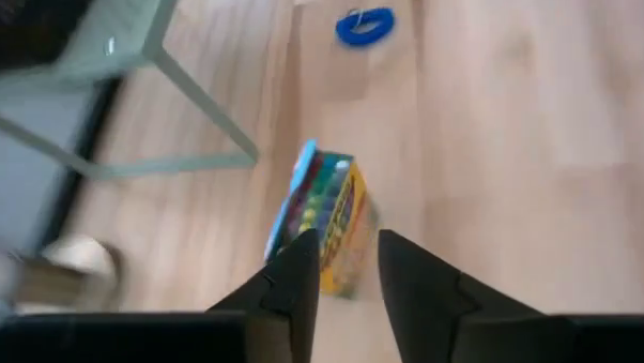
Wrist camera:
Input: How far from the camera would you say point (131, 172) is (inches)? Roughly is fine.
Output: 16 in, roughly.
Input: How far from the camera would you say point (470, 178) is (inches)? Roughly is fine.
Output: 10 in, roughly.
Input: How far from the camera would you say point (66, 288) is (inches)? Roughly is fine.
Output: 12 in, roughly.
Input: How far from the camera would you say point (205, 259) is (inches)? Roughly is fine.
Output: 12 in, roughly.
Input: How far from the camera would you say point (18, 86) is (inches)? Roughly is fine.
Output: 10 in, roughly.
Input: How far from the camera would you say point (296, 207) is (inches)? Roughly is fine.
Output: 7 in, roughly.
